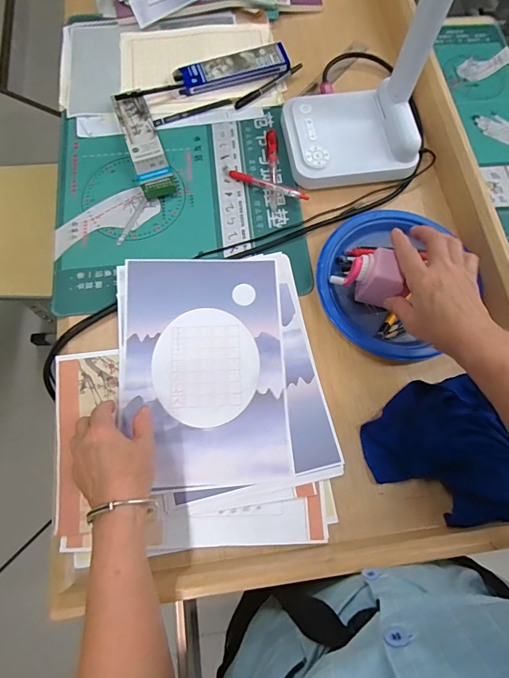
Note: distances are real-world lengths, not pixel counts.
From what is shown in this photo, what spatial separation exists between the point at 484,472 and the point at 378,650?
0.262 meters

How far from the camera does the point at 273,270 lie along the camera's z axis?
1.749 feet

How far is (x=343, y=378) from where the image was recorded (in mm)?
496

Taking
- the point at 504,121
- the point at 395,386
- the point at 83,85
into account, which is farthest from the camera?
the point at 504,121

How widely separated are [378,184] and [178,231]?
12.05 inches

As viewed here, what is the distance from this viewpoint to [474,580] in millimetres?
375

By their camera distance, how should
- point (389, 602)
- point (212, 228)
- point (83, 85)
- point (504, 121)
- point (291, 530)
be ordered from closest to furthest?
1. point (389, 602)
2. point (291, 530)
3. point (212, 228)
4. point (83, 85)
5. point (504, 121)

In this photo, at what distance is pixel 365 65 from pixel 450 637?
0.763 metres

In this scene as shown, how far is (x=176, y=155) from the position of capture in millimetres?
594

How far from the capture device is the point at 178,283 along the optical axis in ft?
1.702

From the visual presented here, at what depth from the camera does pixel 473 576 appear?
0.377m

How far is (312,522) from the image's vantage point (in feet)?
1.438

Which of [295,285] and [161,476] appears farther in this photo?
[295,285]

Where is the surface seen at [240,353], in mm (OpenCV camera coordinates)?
(-19, 19, 500)

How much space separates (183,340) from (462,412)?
35.1 cm

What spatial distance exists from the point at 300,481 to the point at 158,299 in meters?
0.288

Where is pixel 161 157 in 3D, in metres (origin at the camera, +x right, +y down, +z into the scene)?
(-0.137, -0.268, 0.573)

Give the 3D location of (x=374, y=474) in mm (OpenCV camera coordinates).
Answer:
(141, 160, 458)

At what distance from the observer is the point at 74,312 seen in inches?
20.31

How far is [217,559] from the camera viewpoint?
1.406 ft

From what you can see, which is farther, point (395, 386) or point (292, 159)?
point (292, 159)

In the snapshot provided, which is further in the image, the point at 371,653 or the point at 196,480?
the point at 196,480

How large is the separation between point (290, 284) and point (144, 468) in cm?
29.4
